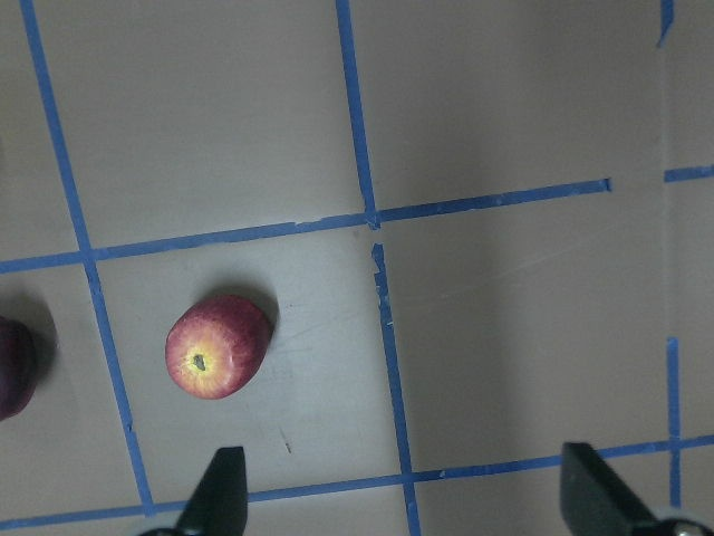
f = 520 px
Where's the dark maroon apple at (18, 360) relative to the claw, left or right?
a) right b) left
b
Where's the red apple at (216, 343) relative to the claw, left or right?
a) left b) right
a
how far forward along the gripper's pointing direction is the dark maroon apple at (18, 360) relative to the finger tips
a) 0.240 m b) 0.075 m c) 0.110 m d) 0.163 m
a
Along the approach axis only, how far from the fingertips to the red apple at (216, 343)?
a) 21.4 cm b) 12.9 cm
a
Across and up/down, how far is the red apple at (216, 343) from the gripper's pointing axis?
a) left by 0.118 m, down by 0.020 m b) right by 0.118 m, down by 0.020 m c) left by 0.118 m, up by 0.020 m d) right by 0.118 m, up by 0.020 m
a
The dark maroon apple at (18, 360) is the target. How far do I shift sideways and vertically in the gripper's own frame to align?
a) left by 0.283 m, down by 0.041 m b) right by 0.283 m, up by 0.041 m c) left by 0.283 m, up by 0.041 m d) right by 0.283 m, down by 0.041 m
a
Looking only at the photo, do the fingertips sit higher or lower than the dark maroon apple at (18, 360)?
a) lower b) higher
a
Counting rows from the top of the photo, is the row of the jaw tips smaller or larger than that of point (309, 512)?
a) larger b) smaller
b
